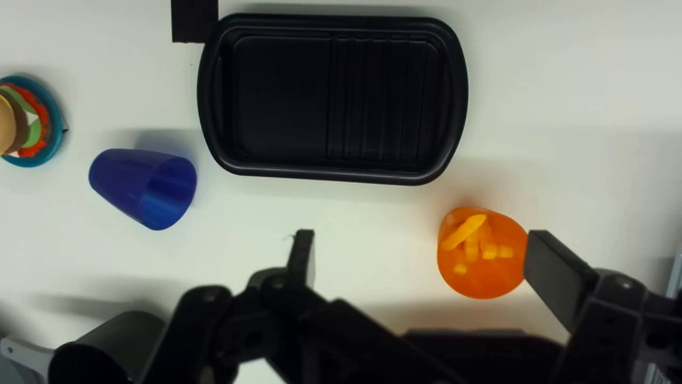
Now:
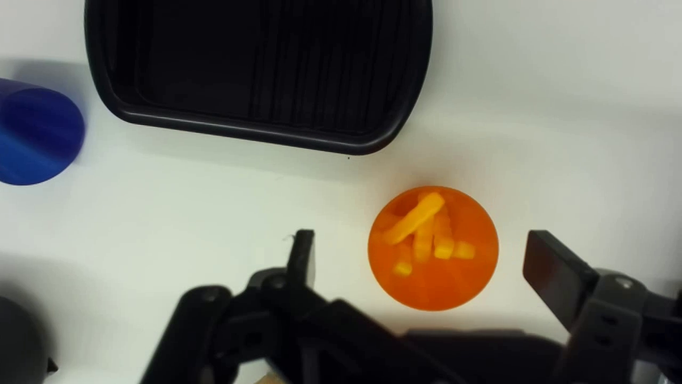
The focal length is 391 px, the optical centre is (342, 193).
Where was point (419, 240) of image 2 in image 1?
[469, 246]
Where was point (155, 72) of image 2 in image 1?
[248, 132]
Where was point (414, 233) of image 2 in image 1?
[465, 241]
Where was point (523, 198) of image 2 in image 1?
[545, 205]
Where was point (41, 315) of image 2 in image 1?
hidden
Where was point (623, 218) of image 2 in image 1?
[625, 214]
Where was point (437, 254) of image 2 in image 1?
[484, 256]
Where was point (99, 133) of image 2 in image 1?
[208, 182]
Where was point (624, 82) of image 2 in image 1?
[619, 111]
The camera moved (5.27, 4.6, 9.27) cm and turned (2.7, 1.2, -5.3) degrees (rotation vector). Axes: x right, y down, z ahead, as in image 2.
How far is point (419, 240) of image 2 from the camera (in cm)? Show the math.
Same point in image 1: (469, 246)
Lens distortion: small
With the camera's turn undone = (469, 246) rotated by (-2.7, -1.2, 5.3) degrees = (455, 276)
Disparity in x = 455 - 419 = 36 px
Pixels from centre = 455 - 342 = 113 px
Depth = (focal length · move right - pixels from centre · move ahead) / disparity = (391 · 5.27 - 113 · 9.27) / 36 = (2060.57 - 1047.51) / 36 = 1013.06 / 36 = 28.1 cm
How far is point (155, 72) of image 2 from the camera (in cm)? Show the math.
Same point in image 1: (248, 132)
Lens distortion: small
With the camera's turn undone = (248, 132) rotated by (-2.7, -1.2, 5.3) degrees = (245, 142)
Disparity in x = 245 - 155 = 90 px
Pixels from centre = 245 - 342 = -97 px
Depth = (focal length · move right - pixels from centre · move ahead) / disparity = (391 · 5.27 - (-97) · 9.27) / 90 = (2060.57 - (-899.19)) / 90 = 2959.76 / 90 = 32.9 cm
